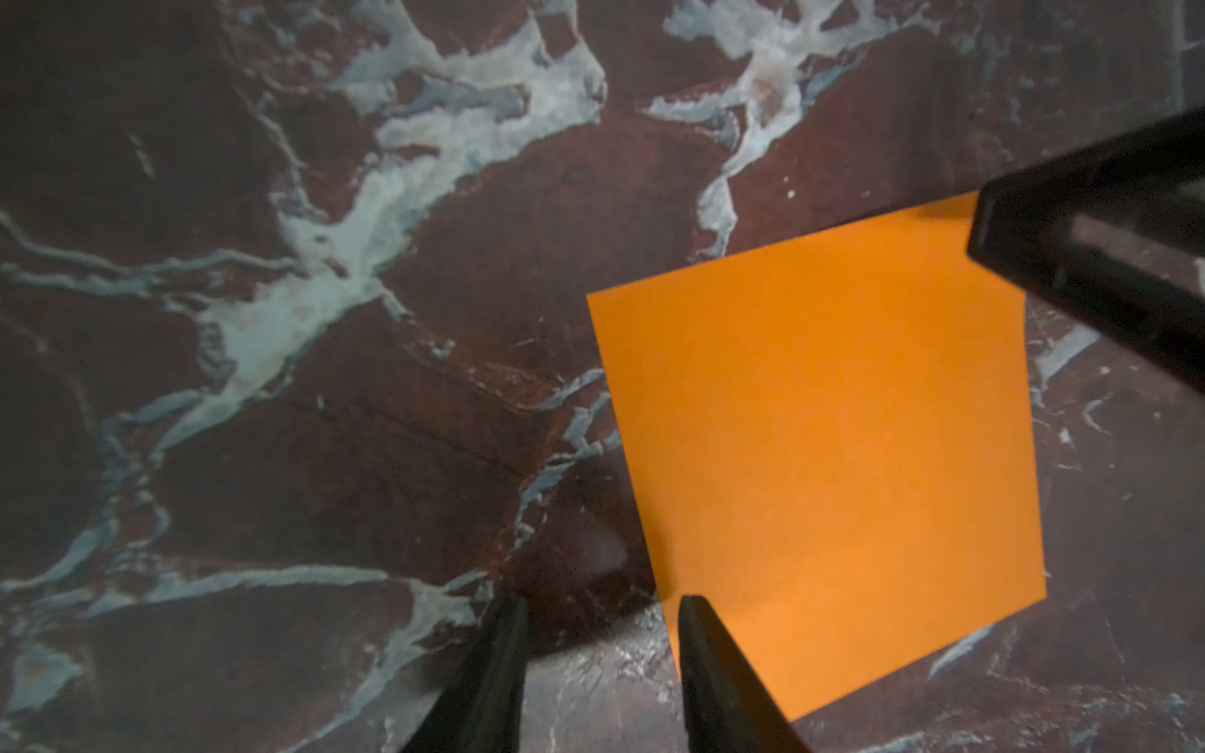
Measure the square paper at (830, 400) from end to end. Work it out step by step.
Physical span: about 12.0 cm
Edge pixels: (790, 240), (897, 669)
Apparent span = sqrt((897 - 790)^2 + (669 - 240)^2) = 442 px
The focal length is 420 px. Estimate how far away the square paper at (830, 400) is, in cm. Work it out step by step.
Distance = focal length * physical span / apparent span = 420 * 12.0 / 442 = 11.4 cm
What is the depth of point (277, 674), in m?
0.09
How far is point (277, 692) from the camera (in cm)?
9.0
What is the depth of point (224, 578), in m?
0.09
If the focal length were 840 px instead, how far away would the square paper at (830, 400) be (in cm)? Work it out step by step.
Distance = focal length * physical span / apparent span = 840 * 12.0 / 442 = 22.8 cm
